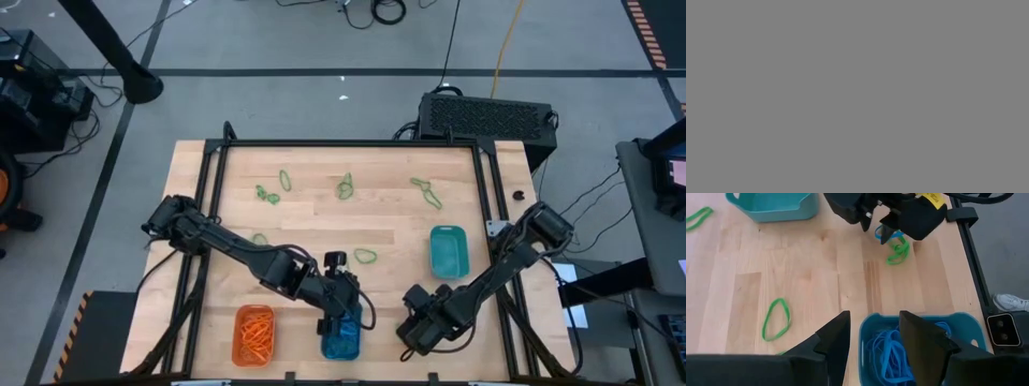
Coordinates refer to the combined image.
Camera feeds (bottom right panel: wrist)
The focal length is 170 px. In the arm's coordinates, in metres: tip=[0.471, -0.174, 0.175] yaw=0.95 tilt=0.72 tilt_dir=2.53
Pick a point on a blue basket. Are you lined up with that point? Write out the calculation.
Blue basket: at (962, 333)
Where the gripper would land if it went straight down: (867, 342)
Offset right in the image ≈ 0.133 m
Offset up in the image ≈ 0.009 m
Image right, in the arm's axes = (cos(yaw), sin(yaw)) = (cos(0.95), sin(0.95)) = (0.582, 0.813)
Image up, in the arm's axes = (-sin(yaw), cos(yaw)) = (-0.813, 0.582)
Move = offset right * image right + offset up * image up = 0.133 * (0.582, 0.813) + 0.009 * (-0.813, 0.582) = (0.070, 0.113) m
New position = tip + move = (0.471, -0.174) + (0.070, 0.113) = (0.541, -0.061) m
Length of the move = sqrt(0.070^2 + 0.113^2) = 0.133 m
Lined up (within 0.02 m)? 0.133 >= 0.02, so no
